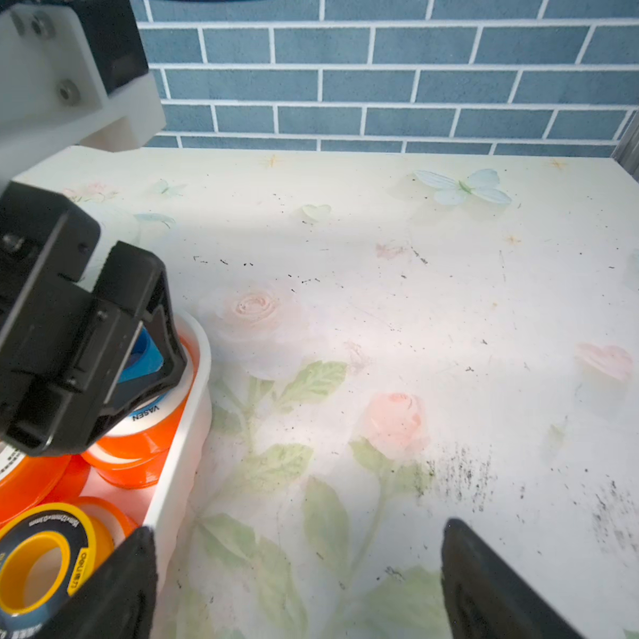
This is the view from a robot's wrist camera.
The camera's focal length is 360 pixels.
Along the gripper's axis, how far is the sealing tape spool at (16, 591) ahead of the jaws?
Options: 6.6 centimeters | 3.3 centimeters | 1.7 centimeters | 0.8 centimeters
3.3 centimeters

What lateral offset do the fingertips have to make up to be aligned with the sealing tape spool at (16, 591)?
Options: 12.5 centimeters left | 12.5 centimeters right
12.5 centimeters left

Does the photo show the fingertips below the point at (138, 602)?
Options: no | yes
no

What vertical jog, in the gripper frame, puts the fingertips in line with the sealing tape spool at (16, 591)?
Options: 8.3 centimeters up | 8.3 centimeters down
8.3 centimeters down

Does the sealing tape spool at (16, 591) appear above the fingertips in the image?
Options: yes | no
no

